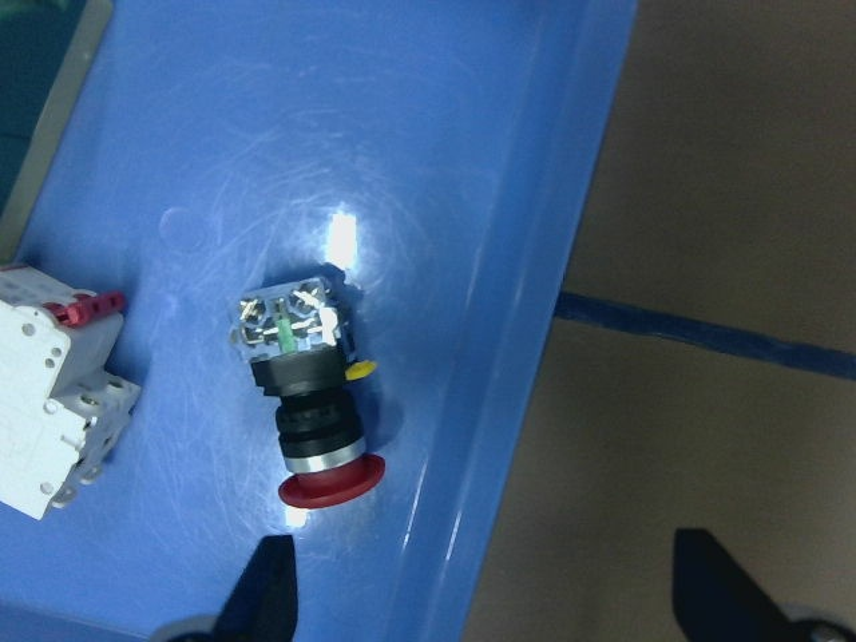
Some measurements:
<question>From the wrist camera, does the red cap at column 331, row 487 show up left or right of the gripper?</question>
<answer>Left</answer>
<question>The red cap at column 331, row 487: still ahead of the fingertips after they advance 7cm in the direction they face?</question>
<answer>No</answer>
